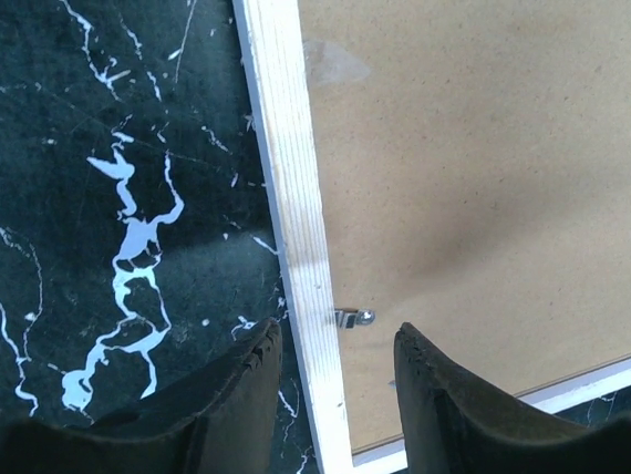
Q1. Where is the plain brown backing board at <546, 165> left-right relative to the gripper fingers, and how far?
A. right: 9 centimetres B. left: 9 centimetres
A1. A

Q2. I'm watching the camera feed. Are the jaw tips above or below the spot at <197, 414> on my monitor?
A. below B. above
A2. B

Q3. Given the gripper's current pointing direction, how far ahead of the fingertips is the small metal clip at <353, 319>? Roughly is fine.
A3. 3 centimetres.

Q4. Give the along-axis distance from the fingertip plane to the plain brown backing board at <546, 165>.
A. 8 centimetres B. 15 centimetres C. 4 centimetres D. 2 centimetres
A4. A

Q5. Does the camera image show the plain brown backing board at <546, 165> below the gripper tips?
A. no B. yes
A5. A

